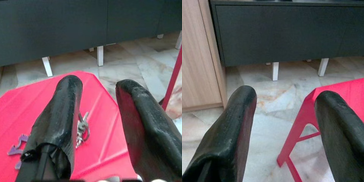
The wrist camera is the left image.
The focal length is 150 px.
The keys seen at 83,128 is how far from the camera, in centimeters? 28.6
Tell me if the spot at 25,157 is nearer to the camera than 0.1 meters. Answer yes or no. Yes
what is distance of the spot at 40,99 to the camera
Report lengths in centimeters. 35.2
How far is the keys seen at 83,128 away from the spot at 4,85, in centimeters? 102.5
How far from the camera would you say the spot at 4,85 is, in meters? 1.099
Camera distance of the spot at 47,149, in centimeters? 6.3
